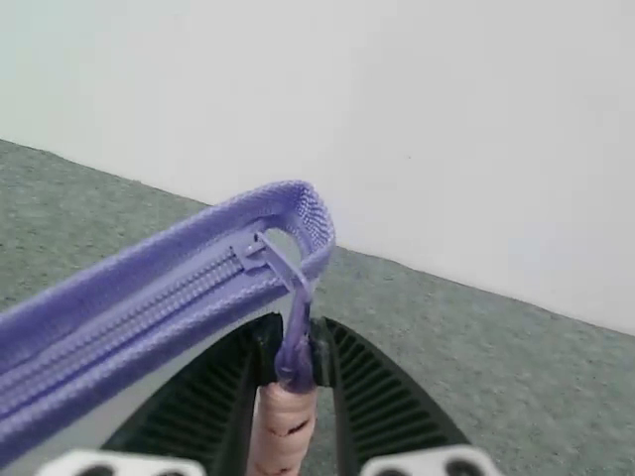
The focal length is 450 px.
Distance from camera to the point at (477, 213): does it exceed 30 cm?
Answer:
Yes.
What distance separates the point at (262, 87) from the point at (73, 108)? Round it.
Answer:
The distance is about 21 cm.
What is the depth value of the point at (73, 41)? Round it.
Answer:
Close to 46 cm.
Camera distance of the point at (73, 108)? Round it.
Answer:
The depth is 49 cm.
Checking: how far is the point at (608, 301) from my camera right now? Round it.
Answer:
Approximately 54 cm.
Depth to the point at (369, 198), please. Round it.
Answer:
About 50 cm from the camera.
